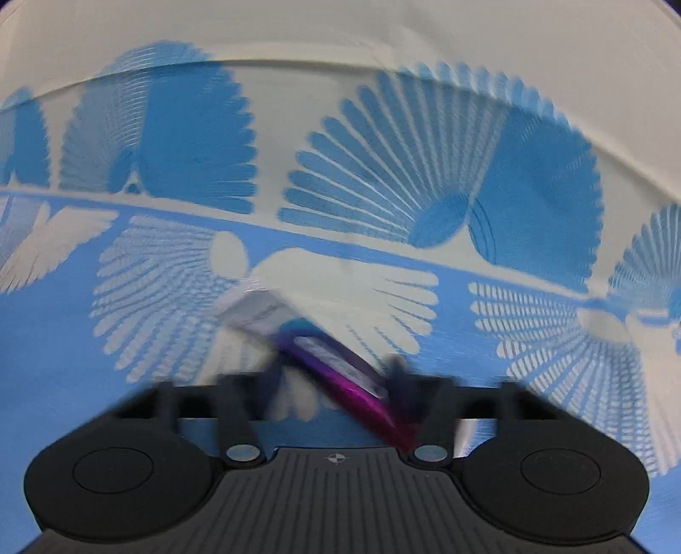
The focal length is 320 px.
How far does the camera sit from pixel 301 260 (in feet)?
0.73

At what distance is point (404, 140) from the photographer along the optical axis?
0.691ft

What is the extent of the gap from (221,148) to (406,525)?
0.27 metres

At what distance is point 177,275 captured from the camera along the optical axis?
0.20m

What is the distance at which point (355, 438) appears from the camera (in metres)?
0.12

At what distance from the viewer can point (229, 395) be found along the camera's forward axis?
0.265 feet

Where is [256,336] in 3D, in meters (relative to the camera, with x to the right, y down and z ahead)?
(-0.046, 0.028, 0.172)

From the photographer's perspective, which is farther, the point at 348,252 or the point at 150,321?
the point at 348,252

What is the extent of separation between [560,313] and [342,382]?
184 millimetres

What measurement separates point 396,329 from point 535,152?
0.567ft

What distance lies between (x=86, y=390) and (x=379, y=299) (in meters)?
0.19

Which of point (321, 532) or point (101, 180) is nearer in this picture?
point (321, 532)

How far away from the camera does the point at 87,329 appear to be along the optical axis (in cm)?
16.0

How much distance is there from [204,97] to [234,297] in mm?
170

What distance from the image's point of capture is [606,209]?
0.20 m

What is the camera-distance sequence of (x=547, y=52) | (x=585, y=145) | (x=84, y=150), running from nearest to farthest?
(x=547, y=52) → (x=585, y=145) → (x=84, y=150)

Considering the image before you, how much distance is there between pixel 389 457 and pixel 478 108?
0.754ft

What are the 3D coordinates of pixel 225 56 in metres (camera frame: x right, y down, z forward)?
(-0.091, -0.184, 0.196)

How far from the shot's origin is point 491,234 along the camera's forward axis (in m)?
0.23

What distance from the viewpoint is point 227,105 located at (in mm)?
215

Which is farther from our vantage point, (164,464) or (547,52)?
(547,52)

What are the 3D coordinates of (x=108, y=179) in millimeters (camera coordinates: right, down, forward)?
(-240, -111, 255)

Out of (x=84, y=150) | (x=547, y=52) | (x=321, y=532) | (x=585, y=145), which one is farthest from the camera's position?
(x=84, y=150)
